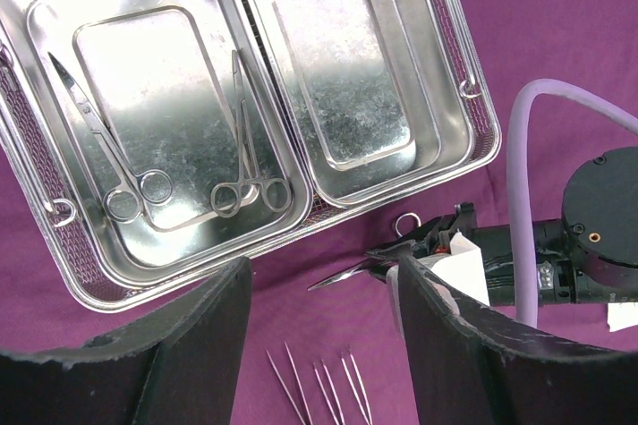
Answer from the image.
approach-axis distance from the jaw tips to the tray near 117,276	2.1 inches
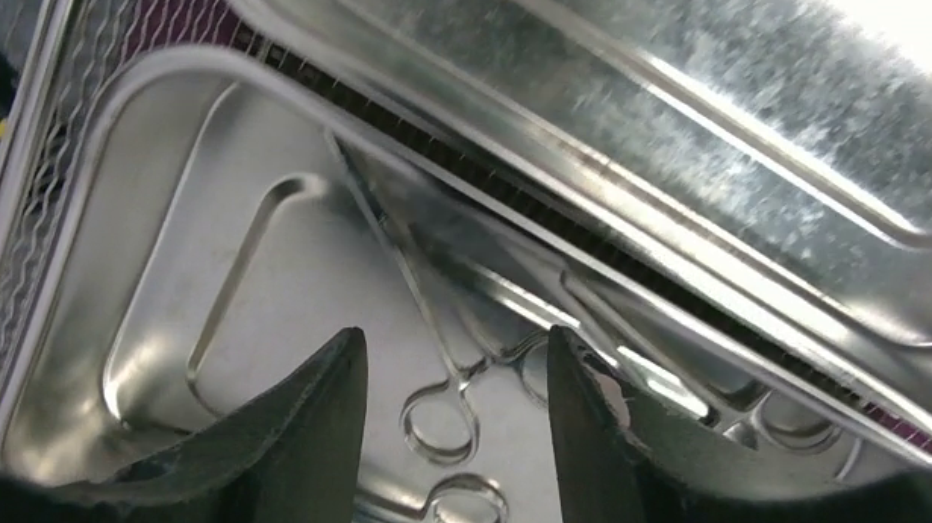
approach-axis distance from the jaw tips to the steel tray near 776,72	2.5 inches
